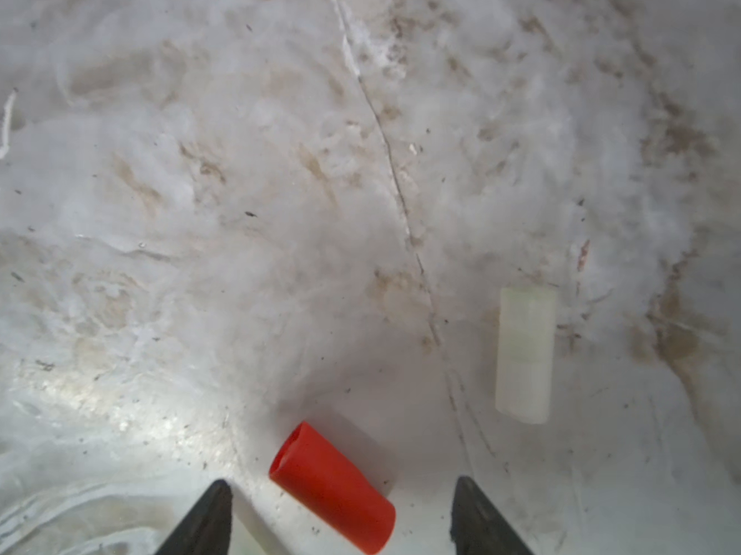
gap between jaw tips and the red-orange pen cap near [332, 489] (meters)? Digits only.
0.016
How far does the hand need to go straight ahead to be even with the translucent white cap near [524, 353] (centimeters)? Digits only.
3.4
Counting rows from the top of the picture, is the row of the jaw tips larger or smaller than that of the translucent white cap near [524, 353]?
larger
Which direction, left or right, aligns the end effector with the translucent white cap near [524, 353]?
right
